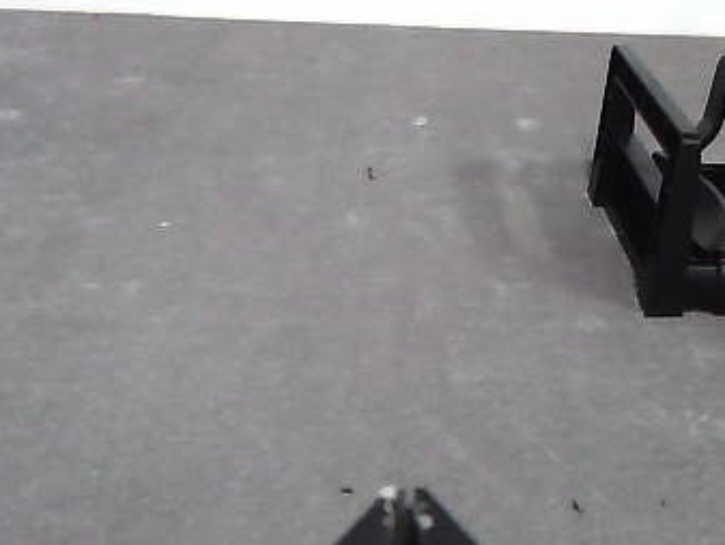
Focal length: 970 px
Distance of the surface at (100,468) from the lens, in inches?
12.4
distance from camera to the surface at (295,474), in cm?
31.3
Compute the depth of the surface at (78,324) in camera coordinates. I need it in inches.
15.3
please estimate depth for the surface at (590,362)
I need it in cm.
37.4
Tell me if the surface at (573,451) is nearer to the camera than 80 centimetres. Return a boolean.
True
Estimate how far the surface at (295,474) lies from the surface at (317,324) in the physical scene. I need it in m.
0.092
